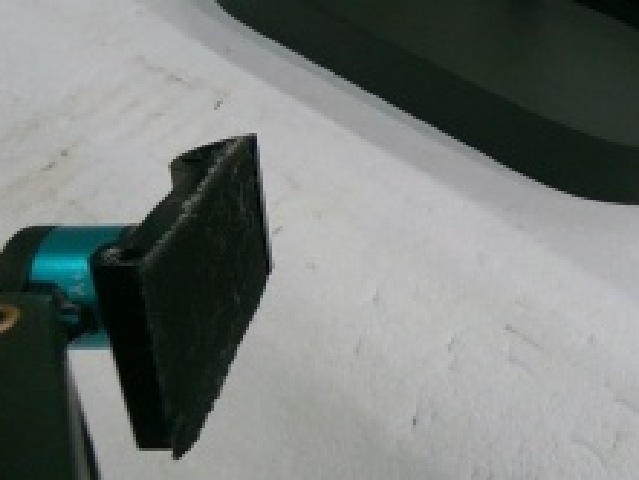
How far does the camera sit from the surface at column 203, row 172? I need it in centimeters. Tell me briefly. 9.6cm or so.
the surface at column 119, row 30 further from lens than the surface at column 536, row 232
(yes/no) yes
Judging by depth only, is the surface at column 362, row 469 nearer to the viewer than the surface at column 333, row 166? (yes/no) yes
Find the depth of the surface at column 354, row 195. I need it in centimeters. Answer in a sentence. It's about 23.1cm away.
The surface at column 319, row 261 is how far from the camera? I need it in centimeters. Answer in a sentence. I'd say 21.3cm.
